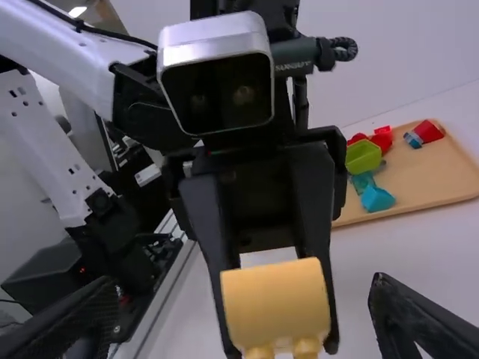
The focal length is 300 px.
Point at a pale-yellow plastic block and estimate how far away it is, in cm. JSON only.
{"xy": [277, 307], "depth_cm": 9.3}
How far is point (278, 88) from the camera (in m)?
0.137
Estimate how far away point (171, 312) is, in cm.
46.8
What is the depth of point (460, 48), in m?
0.614
